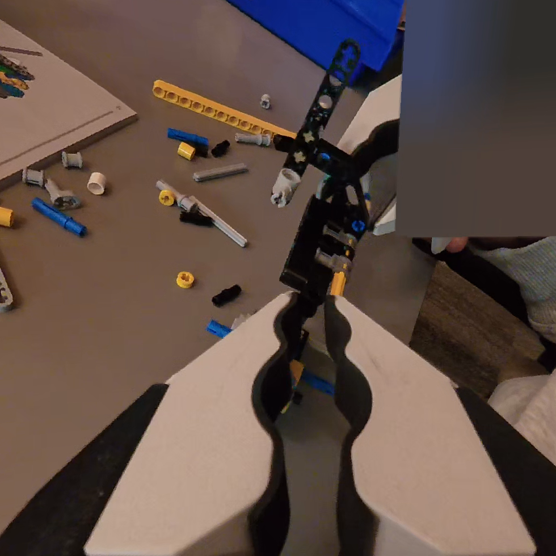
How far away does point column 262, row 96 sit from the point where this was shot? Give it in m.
About 0.365 m.
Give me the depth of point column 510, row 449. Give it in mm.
About 74 mm.
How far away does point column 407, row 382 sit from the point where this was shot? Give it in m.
About 0.093 m.
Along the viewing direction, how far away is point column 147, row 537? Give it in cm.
About 6.3 cm.
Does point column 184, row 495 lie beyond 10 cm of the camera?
No.
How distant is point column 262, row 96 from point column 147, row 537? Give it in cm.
About 34.5 cm.
